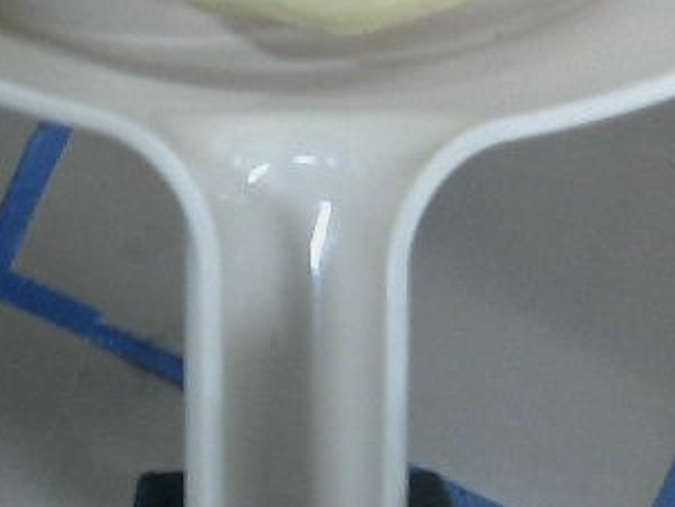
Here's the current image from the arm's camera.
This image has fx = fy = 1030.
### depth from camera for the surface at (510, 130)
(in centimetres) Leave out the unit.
15

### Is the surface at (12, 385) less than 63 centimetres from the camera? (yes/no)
yes

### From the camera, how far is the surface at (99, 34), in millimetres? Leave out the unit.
182

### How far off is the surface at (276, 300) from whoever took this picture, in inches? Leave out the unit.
5

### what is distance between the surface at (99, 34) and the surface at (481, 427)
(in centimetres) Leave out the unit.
21

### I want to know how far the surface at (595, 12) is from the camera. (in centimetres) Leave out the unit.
18

